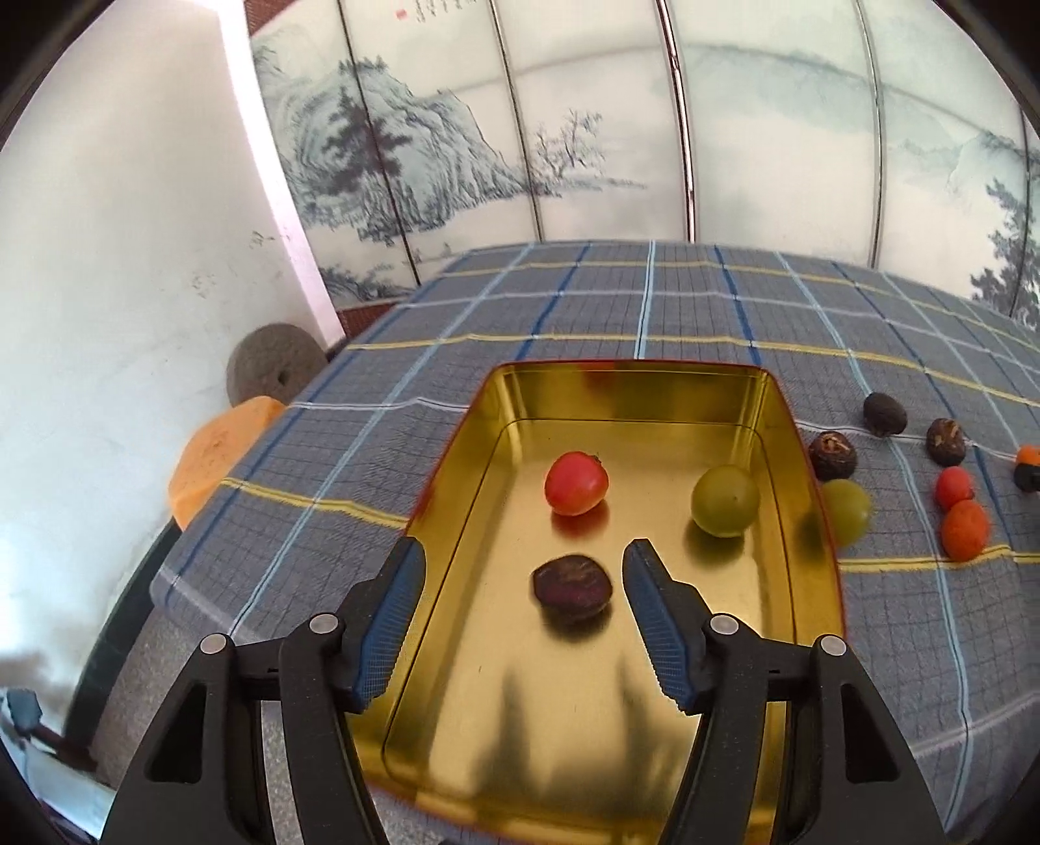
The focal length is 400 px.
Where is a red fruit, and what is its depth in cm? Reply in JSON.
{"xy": [576, 480], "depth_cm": 20.0}
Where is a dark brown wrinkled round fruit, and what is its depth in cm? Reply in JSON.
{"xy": [572, 585], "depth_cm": 15.8}
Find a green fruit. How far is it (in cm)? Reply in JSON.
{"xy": [723, 503], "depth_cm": 16.9}
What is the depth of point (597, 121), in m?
0.739
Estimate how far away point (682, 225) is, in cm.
80.0
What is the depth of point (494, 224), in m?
1.123
